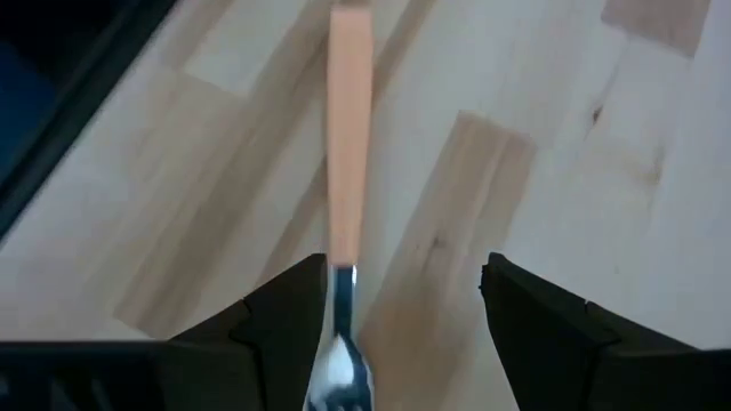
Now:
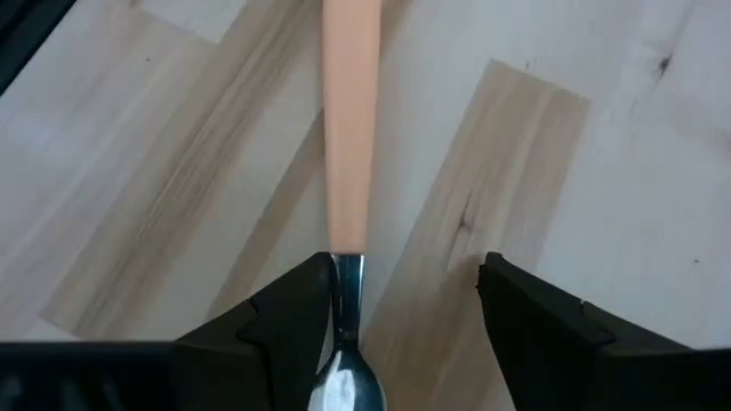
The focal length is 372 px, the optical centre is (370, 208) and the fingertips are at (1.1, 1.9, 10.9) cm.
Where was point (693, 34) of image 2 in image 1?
[617, 95]
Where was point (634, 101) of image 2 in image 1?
[572, 143]
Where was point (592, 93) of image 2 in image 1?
[539, 137]
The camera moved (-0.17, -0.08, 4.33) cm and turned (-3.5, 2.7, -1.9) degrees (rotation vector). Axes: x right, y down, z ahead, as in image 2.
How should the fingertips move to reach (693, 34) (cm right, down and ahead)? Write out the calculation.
Same point in image 1: (617, 95)
Lens distortion: small
Without the rotation = (617, 95) rotated by (3.5, -2.7, 1.9) degrees = (601, 81)
Shift in x = 601 - 693 = -92 px
Pixels from centre = 601 - 370 = 231 px
Depth = (focal length · move right - pixels from centre · move ahead) / shift = (372 · (-0.17) - 231 · 4.33) / (-92) = (-63.24 - 1000.23) / (-92) = -1063.47 / (-92) = 11.6 cm
Right of the camera = (x - centre x) · depth / focal length = (693 - 370) · 11.6 / 372 = 10.1 cm
Down from the camera = (y - centre y) · depth / focal length = (34 - 208) · 11.6 / 372 = -5.4 cm
From the fingertips = (right, down, depth) - fingertips = (10.1, -5.4, 11.6) - (1.1, 1.9, 10.9) = (9.0, -7.3, 0.7) cm
If I closed now, would that point be between the fingertips? no
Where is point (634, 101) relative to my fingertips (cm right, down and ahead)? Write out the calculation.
Same point in image 1: (572, 143)
Lens distortion: small
Without the rotation = (572, 143) rotated by (3.5, -2.7, 1.9) degrees = (554, 128)
Shift in x = 554 - 634 = -80 px
Pixels from centre = 554 - 370 = 184 px
Depth = (focal length · move right - pixels from centre · move ahead) / shift = (372 · (-0.17) - 184 · 4.33) / (-80) = (-63.24 - 796.72) / (-80) = -859.96 / (-80) = 10.7 cm
Right of the camera ≈ 7.7 cm
Down from the camera ≈ -3.2 cm
From the fingertips = (right, down, depth) - fingertips = (7.7, -3.2, 10.7) - (1.1, 1.9, 10.9) = (6.6, -5.1, -0.2) cm
If I closed now, would that point be between the fingertips? no
